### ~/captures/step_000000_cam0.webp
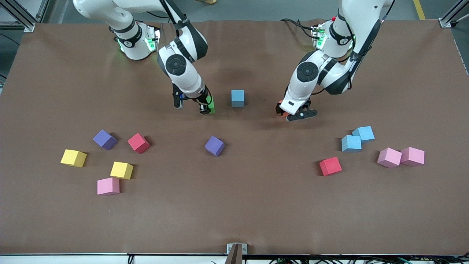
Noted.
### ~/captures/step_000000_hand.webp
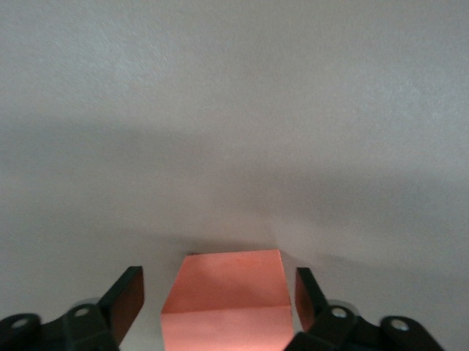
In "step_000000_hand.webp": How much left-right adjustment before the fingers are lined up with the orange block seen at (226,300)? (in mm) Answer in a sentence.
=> For the fingers to line up with the orange block seen at (226,300), the hand should shift 5 mm right.
